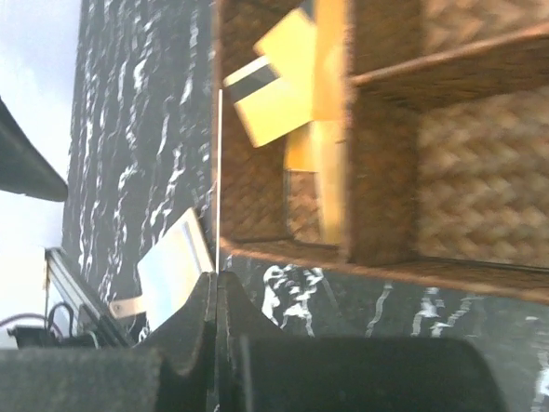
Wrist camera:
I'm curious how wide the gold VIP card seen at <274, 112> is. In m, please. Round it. Something like 0.04 meters.
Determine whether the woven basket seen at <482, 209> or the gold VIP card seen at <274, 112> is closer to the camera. The woven basket is in front.
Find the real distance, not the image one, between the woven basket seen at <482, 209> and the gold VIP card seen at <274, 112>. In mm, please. 138 millimeters
